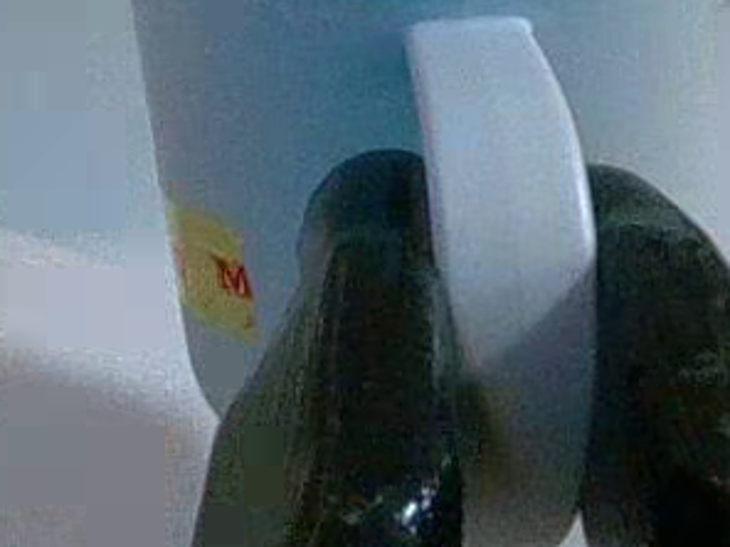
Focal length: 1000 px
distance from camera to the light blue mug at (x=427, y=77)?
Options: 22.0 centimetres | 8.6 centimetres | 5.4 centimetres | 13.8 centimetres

8.6 centimetres

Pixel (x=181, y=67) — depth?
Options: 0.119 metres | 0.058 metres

0.119 metres

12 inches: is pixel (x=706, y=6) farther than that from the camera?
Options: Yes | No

No

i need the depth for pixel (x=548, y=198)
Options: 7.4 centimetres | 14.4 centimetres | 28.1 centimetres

7.4 centimetres

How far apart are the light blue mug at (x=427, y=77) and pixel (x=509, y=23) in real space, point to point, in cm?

1.4 centimetres

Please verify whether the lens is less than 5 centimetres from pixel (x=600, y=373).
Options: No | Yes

No

